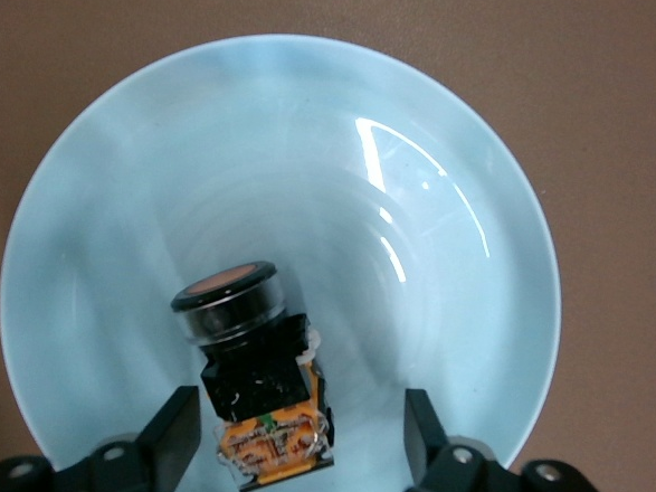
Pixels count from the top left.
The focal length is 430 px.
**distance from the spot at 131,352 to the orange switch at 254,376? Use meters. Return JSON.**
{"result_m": 0.057}

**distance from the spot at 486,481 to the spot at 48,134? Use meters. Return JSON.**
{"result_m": 0.175}

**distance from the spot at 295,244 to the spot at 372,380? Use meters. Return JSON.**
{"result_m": 0.060}

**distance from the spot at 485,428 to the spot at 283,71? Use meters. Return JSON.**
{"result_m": 0.145}

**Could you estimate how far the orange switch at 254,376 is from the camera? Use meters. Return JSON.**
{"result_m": 0.133}

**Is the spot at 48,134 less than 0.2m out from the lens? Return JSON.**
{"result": true}

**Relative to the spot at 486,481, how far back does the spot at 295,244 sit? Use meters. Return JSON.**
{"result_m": 0.055}

